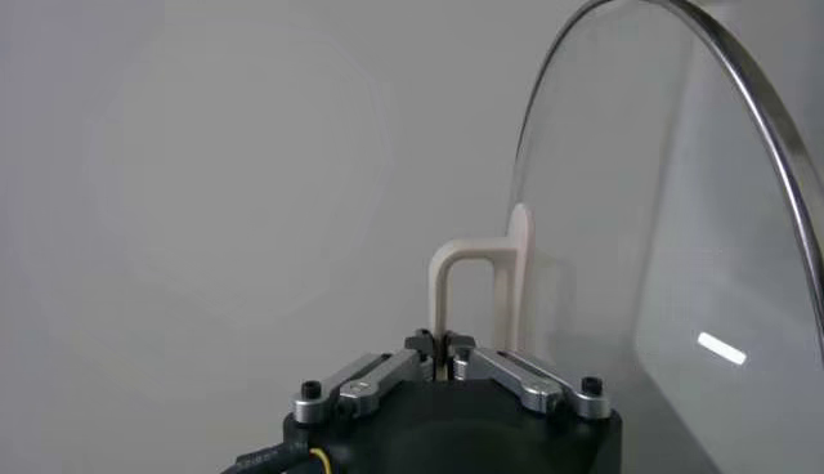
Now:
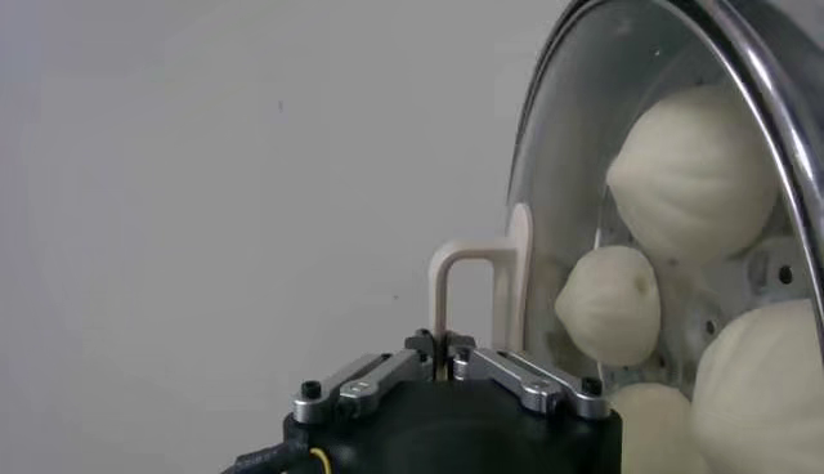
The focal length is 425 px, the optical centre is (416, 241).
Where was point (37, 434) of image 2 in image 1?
[26, 131]
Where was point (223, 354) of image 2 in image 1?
[210, 32]
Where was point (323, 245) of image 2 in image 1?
out of view
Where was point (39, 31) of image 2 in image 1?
out of view
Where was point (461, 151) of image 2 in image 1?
out of view
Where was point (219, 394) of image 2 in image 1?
[209, 81]
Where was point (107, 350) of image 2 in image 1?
[84, 29]
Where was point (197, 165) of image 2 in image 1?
out of view
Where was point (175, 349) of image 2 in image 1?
[158, 26]
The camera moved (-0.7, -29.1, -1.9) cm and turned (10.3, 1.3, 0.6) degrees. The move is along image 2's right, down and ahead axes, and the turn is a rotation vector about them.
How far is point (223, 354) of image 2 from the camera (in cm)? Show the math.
In image 1: (210, 32)
Lens distortion: small
Without the rotation = (210, 32) rotated by (-10.3, -1.3, -0.6) degrees = (211, 120)
Parallax in y = 120 - 354 = -234 px
Pixels from centre = 120 - 241 = -121 px
Depth = (focal length * move down - pixels from centre * move ahead) / parallax = (425 * (-29.1) - (-121) * (-1.9)) / (-234) = (-12367.5 - 229.9) / (-234) = -12597.4 / (-234) = 53.8 cm
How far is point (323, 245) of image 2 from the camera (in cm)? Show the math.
In image 1: out of view, so can't triangulate
Depth: about 51.2 cm
